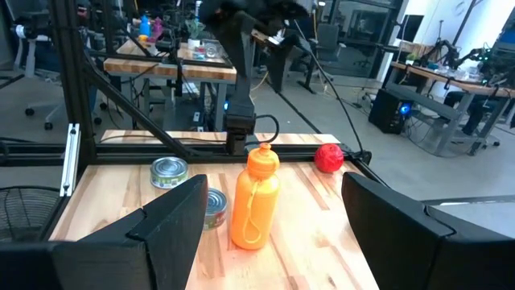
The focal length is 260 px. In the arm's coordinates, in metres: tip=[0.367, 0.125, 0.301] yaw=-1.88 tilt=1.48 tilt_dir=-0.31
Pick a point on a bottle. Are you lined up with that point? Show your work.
Bottle: pixel (257, 197)
Where the gripper would land if lowered vertically: below the image
Offset right in the image ~ 0.005 m
Offset up in the image ~ 0.239 m
Image right, in the arm's axes = (cos(yaw), sin(yaw)) = (cos(-1.88), sin(-1.88)) = (-0.304, -0.953)
Image up, in the arm's axes = (-sin(yaw), cos(yaw)) = (0.953, -0.304)
Move = offset right * image right + offset up * image up = 0.005 * (-0.304, -0.953) + 0.239 * (0.953, -0.304) = (0.226, -0.077) m
Goal = tip + move = (0.367, 0.125) + (0.226, -0.077) = (0.593, 0.048) m
Distance to move = sqrt(0.226**2 + (-0.077)**2) = 0.239 m
Lined up (within 0.02 m)? 0.239 >= 0.02, so no
